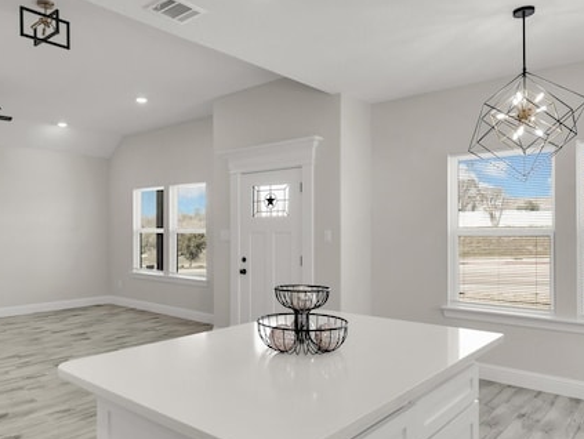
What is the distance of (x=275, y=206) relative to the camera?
494 cm

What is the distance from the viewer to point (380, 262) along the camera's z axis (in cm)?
479

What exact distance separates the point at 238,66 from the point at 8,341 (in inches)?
159

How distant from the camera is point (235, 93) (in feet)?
17.2

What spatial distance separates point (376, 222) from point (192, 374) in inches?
146

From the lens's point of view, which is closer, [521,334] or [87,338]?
[521,334]

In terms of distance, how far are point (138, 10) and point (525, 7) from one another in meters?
2.26

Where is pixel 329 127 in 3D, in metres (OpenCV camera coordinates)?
(0.34, -0.86, 4.53)

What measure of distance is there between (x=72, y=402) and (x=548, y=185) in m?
4.16

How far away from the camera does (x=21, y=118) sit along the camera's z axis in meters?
6.10

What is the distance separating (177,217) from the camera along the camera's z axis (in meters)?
7.02

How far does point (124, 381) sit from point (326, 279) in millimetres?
3360

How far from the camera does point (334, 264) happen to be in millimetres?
4469

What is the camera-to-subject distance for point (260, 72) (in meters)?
4.56

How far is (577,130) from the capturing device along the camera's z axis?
3891 millimetres

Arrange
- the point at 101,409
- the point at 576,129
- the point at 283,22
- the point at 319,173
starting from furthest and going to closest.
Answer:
the point at 319,173, the point at 576,129, the point at 283,22, the point at 101,409

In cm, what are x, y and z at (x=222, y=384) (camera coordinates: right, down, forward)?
(-19, 45, 125)

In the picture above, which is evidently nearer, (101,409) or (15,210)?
(101,409)

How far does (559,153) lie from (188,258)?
15.9 ft

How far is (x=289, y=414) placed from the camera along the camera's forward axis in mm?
1059

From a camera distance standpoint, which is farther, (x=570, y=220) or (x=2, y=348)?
(x=2, y=348)

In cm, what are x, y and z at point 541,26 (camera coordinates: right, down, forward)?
(160, -124, 325)

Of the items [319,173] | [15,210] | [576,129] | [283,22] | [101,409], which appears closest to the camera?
[101,409]
